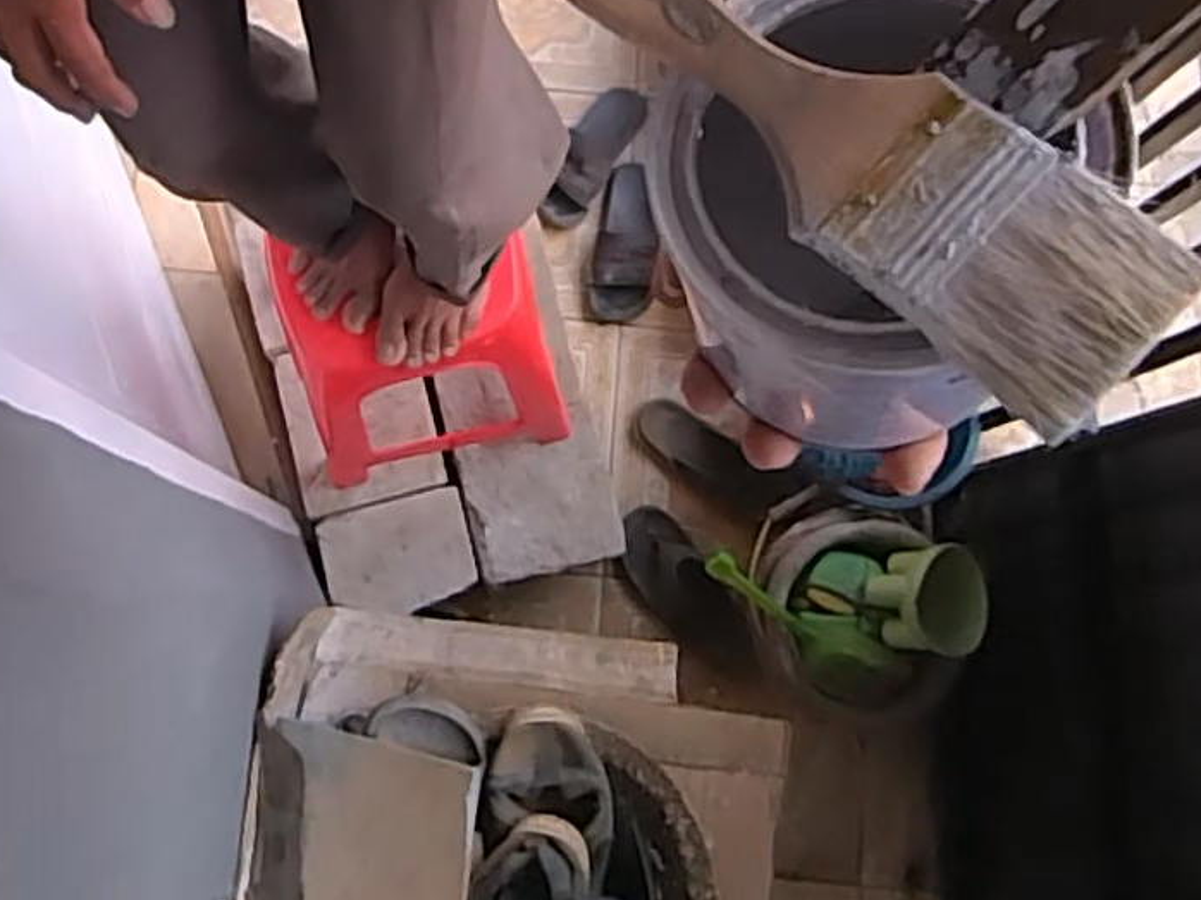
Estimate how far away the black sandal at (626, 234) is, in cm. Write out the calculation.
Endpoints: (640, 164), (603, 325)
Actual size ~ 26.0 cm
Size in pixels = sqrt((640 - 603)**2 + (325 - 164)**2) = 165 px
Focal length ~ 1100 px
Distance = focal length * actual size / size in pixels = 1100 * 26.0 / 165 = 173.3 cm
